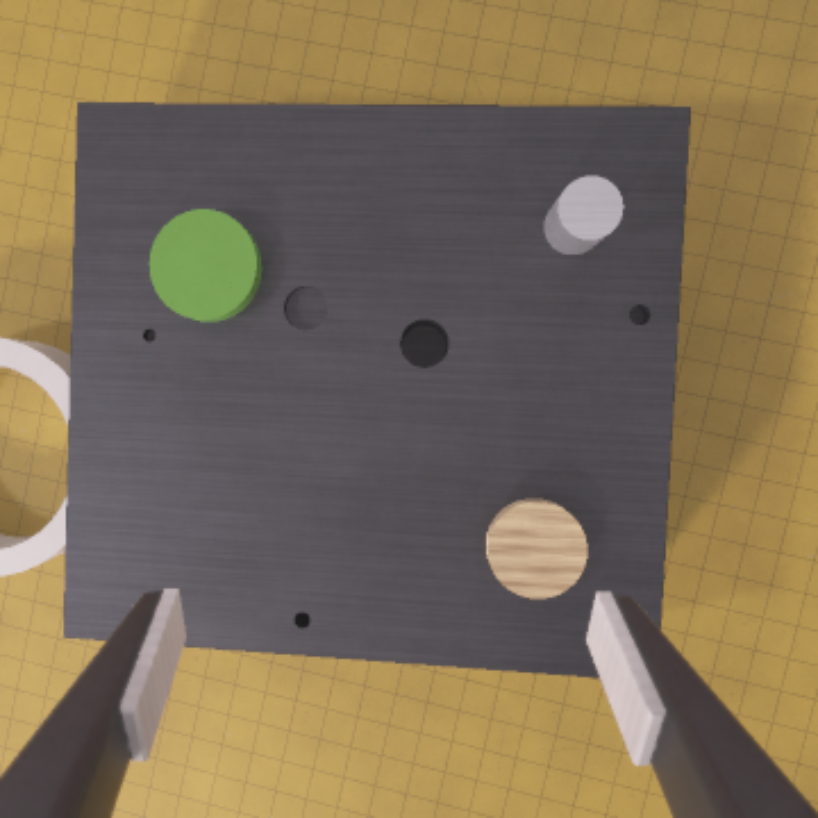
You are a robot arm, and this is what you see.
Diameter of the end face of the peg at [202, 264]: 0.04 m
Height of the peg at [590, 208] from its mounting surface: 0.02 m
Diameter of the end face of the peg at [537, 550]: 0.03 m
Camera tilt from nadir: 2°
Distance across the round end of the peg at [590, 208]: 0.02 m
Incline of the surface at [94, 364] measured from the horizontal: 0°
